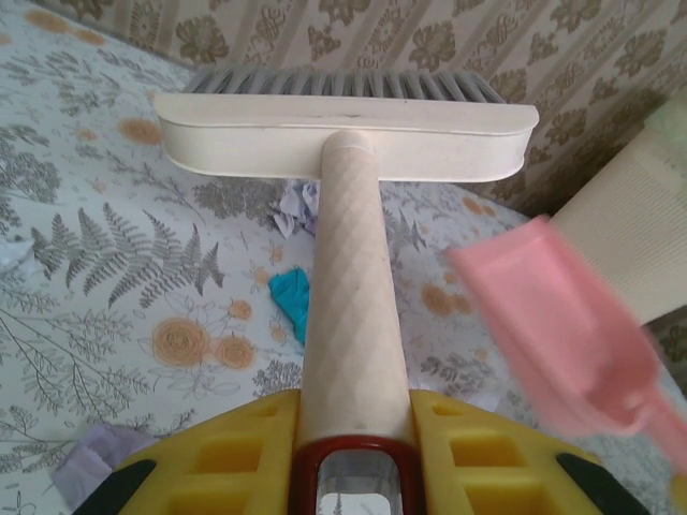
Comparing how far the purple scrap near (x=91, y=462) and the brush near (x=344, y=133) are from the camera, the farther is the purple scrap.
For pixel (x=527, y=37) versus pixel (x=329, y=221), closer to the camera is pixel (x=329, y=221).
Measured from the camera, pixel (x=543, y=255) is 30.7 cm away.
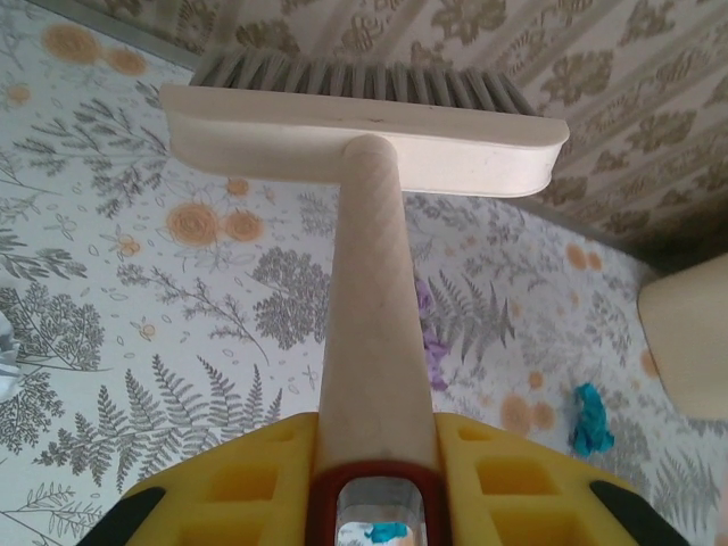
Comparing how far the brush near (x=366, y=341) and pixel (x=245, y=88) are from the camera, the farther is pixel (x=245, y=88).
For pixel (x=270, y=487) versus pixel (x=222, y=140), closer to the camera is pixel (x=270, y=487).
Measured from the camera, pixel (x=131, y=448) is 29.1 cm away.
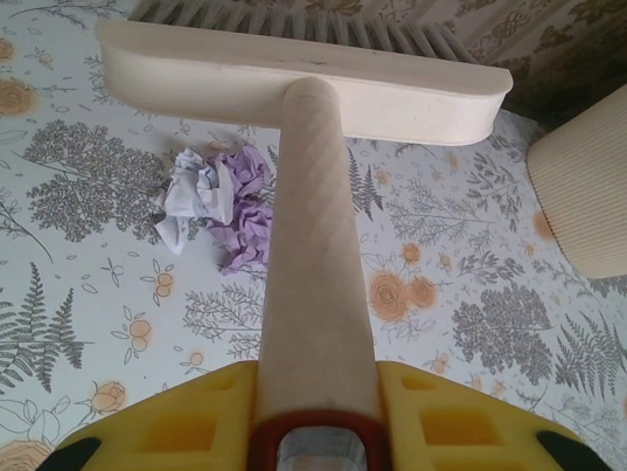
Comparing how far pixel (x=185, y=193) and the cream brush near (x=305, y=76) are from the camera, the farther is pixel (x=185, y=193).
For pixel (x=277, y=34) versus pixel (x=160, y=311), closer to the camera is pixel (x=277, y=34).
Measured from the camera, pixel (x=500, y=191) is 55.3 cm away.
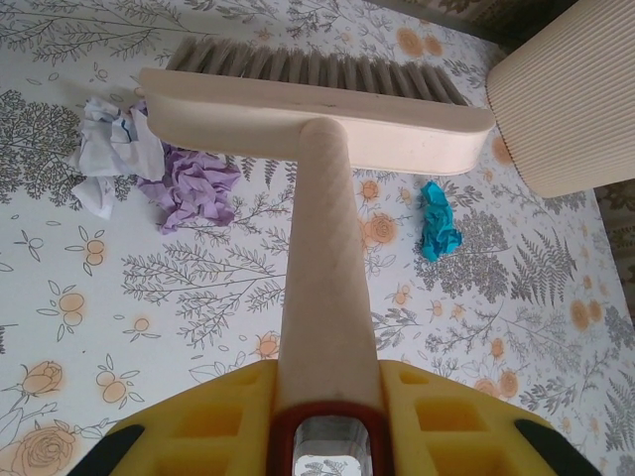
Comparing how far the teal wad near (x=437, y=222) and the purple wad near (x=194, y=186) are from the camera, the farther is the teal wad.
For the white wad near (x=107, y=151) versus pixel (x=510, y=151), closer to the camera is the white wad near (x=107, y=151).
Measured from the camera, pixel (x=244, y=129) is 15.8 cm away.
